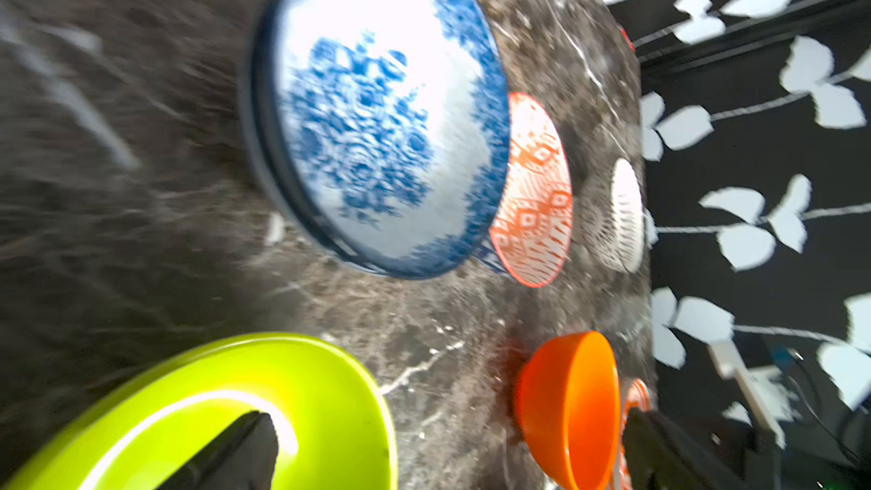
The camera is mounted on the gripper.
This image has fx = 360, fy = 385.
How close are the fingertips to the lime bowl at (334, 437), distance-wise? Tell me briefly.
7.7 cm.
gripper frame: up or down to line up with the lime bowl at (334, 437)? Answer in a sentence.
The gripper should go down.
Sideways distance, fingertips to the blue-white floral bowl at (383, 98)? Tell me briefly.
Something like 3.2 cm left.
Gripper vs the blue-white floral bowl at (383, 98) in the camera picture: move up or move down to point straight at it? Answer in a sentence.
Move up in the image.
